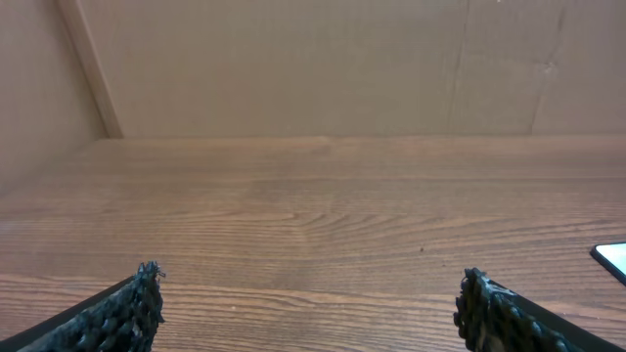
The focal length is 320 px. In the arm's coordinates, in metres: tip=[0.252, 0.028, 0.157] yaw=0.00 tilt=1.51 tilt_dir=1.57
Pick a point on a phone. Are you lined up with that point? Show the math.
Phone: pixel (607, 253)
Going straight down, the gripper lands: below the picture
Gap right in the picture ≈ 0.284 m
Gap up in the picture ≈ 0.165 m
Picture right, in the arm's axes = (cos(yaw), sin(yaw)) = (cos(0.00), sin(0.00)) = (1.000, 0.000)
Picture up, in the arm's axes = (-sin(yaw), cos(yaw)) = (0.000, 1.000)
Move = gap right * picture right + gap up * picture up = 0.284 * (1.000, 0.000) + 0.165 * (0.000, 1.000) = (0.284, 0.165) m
Target = tip + move = (0.252, 0.028) + (0.284, 0.165) = (0.536, 0.193) m
Length of the move = sqrt(0.284^2 + 0.165^2) = 0.328 m
Lined up (within 0.02 m)? 0.328 >= 0.02, so no
